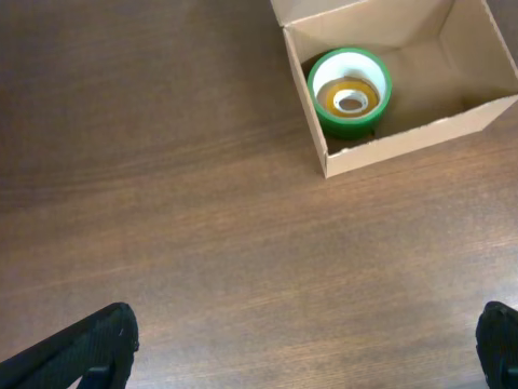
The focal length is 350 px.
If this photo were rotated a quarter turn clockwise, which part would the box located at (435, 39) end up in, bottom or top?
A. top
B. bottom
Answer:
B
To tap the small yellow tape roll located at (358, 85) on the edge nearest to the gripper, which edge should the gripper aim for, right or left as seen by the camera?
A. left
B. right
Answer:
A
